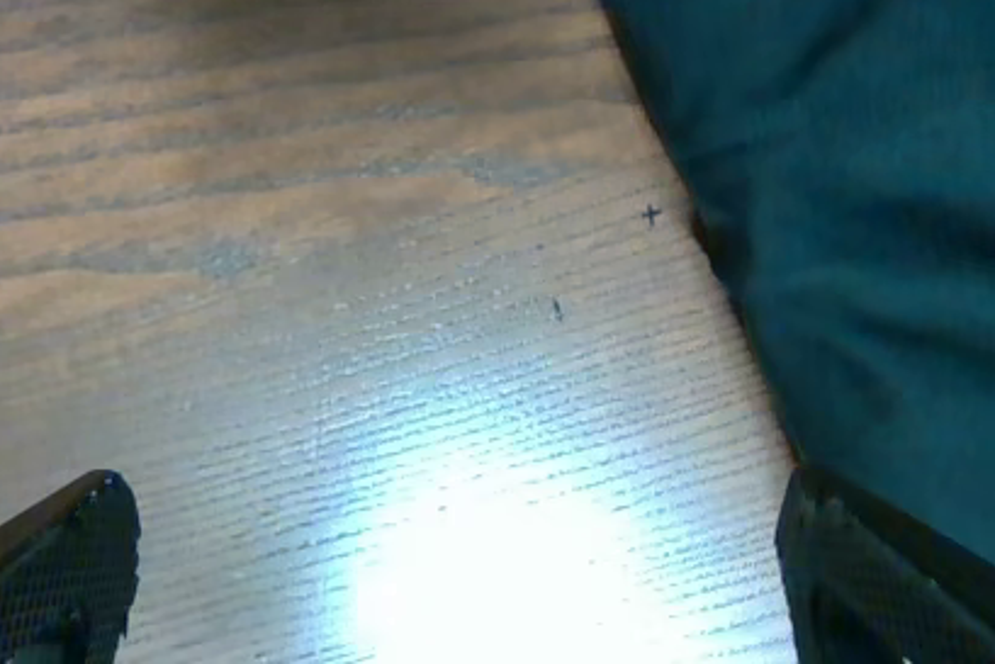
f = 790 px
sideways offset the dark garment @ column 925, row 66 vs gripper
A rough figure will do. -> My estimate is 13 cm right.
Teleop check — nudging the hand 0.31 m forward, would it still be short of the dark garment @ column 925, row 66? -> nope
